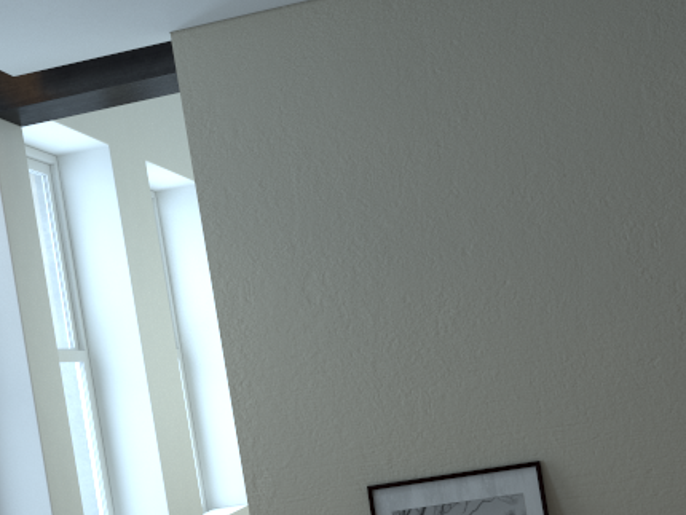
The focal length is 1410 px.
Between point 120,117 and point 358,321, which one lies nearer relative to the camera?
point 358,321

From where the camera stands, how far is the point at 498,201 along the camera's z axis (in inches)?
226

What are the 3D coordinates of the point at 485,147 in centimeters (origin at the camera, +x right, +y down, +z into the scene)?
(57, -44, 577)

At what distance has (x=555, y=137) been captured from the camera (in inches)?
225

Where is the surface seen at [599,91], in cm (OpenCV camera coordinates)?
(100, -65, 571)

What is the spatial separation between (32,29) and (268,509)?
2.17 metres

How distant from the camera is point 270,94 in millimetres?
5923

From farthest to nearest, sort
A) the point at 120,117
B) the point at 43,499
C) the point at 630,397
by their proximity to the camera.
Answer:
the point at 120,117 > the point at 43,499 > the point at 630,397

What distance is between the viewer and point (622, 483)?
5.60m

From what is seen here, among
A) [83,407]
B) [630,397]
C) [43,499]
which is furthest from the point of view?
[83,407]

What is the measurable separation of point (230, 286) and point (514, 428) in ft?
4.27

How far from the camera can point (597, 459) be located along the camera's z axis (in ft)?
18.4

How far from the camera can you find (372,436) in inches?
227

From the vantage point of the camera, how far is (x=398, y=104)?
5.83m

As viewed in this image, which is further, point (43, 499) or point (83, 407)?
point (83, 407)

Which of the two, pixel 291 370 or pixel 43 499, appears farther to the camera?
pixel 43 499

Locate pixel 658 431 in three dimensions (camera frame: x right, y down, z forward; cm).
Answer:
(123, 68, 559)

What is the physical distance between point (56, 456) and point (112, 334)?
1736mm

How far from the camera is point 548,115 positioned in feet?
18.8

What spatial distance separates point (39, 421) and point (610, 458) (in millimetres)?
2523

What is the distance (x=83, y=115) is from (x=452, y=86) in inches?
108

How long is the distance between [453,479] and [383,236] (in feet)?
3.35

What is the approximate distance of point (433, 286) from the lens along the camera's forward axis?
5764 millimetres
